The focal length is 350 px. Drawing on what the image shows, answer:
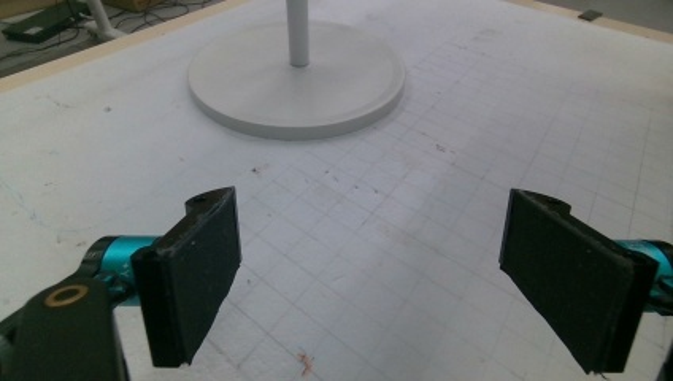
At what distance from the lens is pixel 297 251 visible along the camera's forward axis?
206 mm

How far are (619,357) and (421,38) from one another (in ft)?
1.344

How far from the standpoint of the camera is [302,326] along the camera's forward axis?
0.176 m

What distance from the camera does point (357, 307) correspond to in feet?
0.603

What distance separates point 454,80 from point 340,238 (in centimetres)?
23.0

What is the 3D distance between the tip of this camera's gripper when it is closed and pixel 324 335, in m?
0.090

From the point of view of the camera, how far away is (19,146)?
258 mm

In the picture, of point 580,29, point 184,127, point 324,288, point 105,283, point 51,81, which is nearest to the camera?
point 105,283

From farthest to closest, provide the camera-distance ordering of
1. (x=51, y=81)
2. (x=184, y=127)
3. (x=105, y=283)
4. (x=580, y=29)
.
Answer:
(x=580, y=29) → (x=51, y=81) → (x=184, y=127) → (x=105, y=283)

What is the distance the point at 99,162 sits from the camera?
0.250 meters

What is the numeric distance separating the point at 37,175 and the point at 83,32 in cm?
194.9

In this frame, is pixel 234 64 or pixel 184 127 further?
pixel 234 64

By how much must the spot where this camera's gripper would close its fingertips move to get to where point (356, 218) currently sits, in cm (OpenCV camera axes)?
(0.3, 1.1, 11.1)

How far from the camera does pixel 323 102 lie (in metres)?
0.294

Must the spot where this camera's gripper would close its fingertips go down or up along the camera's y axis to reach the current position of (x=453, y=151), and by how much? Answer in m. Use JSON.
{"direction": "up", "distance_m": 0.038}

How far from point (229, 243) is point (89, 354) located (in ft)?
0.155

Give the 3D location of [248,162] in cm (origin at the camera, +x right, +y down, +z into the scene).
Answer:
(-6.5, -2.0, 25.6)

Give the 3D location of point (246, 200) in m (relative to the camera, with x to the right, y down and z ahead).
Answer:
(-0.060, 0.007, 0.231)

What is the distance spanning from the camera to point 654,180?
0.262 meters

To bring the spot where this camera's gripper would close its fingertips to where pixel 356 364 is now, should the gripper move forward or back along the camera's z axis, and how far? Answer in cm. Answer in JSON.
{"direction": "forward", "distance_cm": 5.1}

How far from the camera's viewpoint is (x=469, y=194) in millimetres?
243

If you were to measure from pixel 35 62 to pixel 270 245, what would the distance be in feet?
6.270

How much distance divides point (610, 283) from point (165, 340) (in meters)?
0.086

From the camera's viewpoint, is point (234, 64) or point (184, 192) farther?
point (234, 64)

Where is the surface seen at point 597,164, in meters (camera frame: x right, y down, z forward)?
(0.207, -0.020, 0.271)

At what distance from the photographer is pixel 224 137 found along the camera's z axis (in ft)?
0.900

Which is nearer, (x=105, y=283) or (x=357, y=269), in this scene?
(x=105, y=283)
